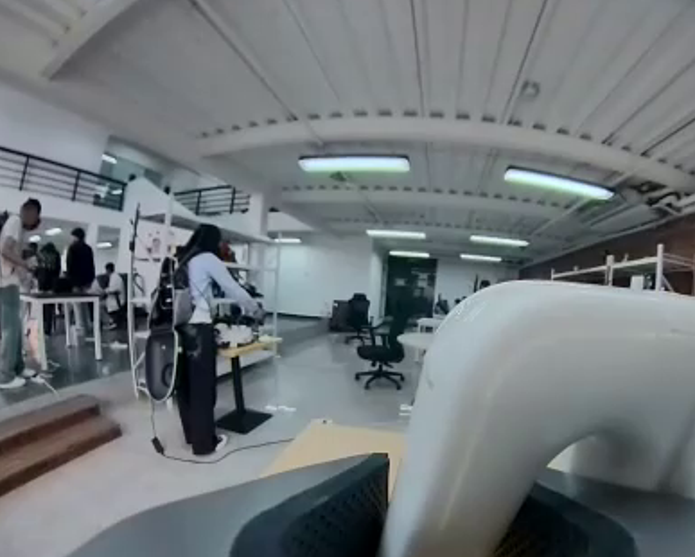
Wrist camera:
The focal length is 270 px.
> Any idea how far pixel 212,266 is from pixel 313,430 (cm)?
143.4 cm.
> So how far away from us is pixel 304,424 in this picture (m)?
2.244 m.
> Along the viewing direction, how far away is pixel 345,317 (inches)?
209.7 in.
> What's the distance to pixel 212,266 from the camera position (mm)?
1883 mm.
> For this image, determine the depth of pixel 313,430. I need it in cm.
83.4 cm.
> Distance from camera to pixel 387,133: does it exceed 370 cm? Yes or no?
No.
